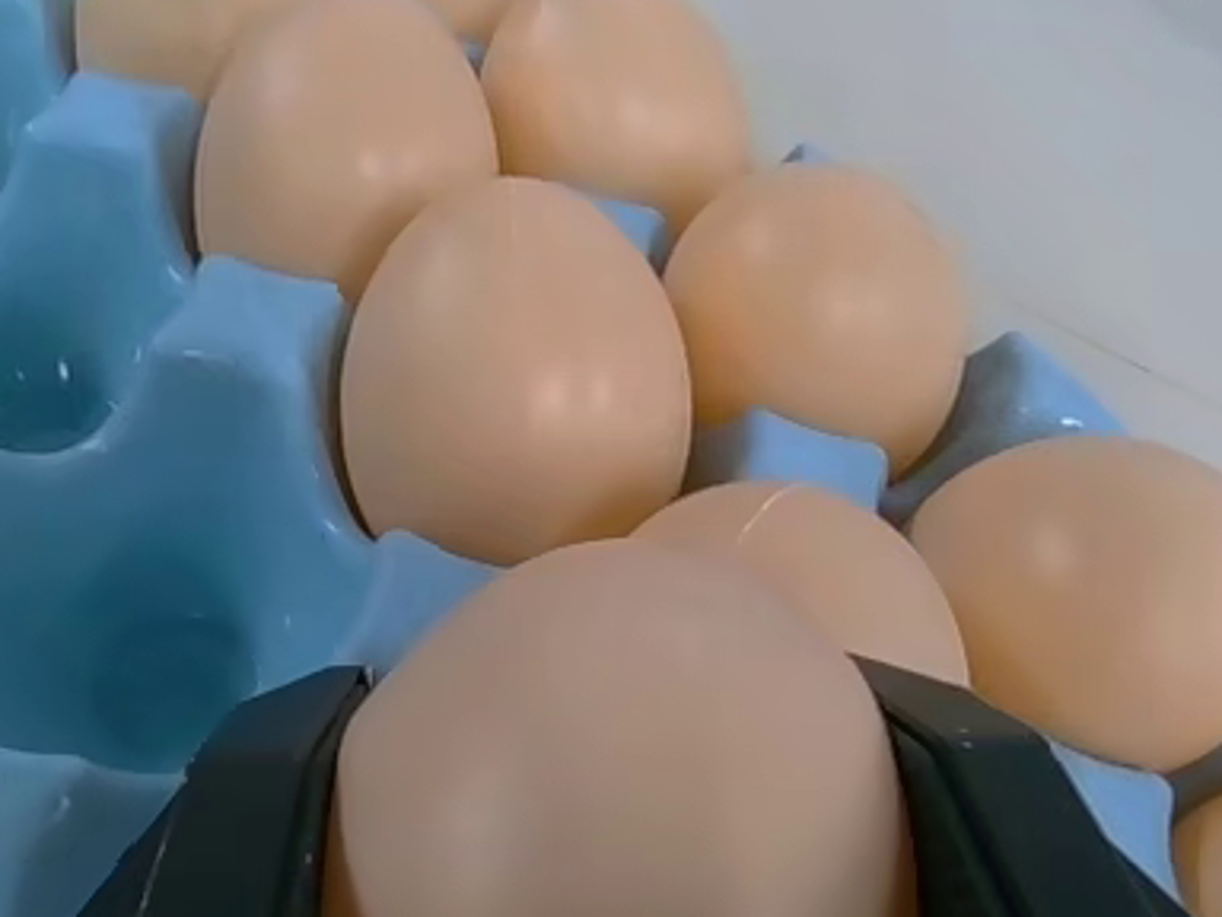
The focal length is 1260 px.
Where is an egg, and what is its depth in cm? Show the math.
Location: (345, 113)
Endpoints: (208, 249), (449, 36)
Apparent span = sqrt((449 - 208)^2 + (249 - 36)^2) = 322 px
True span ≈ 4.2 cm
Distance from the camera = focal length * true span / apparent span = 1260 * 4.2 / 322 = 16.4 cm
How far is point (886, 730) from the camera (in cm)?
7.8
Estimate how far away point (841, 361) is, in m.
0.149
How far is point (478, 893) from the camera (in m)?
0.067
